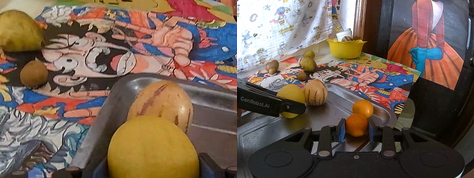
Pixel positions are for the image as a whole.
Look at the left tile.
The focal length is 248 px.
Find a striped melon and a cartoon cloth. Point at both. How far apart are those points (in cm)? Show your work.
Striped melon: at (160, 105), depth ≈ 17.5 cm
Cartoon cloth: at (91, 53), depth ≈ 30.2 cm
Difference across the image ≈ 10.3 cm
Depth difference = 30.2 - 17.5 = 12.7 cm
Distance = √(difference across the image² + depth difference²) = √(10.3² + 12.7²) = 16.4 cm
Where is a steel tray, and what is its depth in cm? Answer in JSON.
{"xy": [218, 130], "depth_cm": 22.6}
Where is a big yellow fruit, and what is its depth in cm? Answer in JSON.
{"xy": [153, 163], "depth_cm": 12.2}
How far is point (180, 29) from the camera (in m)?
0.381
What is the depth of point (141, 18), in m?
0.389
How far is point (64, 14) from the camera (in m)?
0.386
